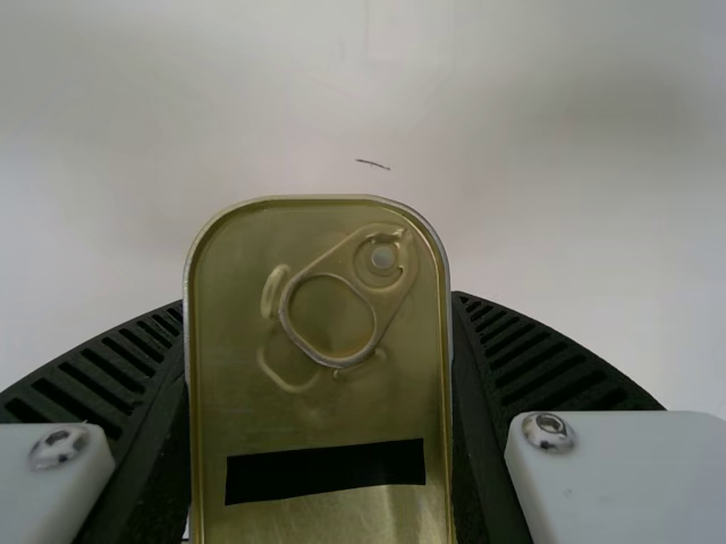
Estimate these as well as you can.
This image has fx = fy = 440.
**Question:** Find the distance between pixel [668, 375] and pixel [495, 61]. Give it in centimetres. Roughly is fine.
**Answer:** 28cm.

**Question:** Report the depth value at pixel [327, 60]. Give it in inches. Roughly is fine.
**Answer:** 11in.

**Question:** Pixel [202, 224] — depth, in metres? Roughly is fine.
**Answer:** 0.27m.

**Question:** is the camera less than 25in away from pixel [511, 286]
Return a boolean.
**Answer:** True

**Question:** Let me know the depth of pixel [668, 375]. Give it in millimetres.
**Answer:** 345mm.

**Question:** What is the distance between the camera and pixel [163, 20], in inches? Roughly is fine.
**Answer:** 10in.

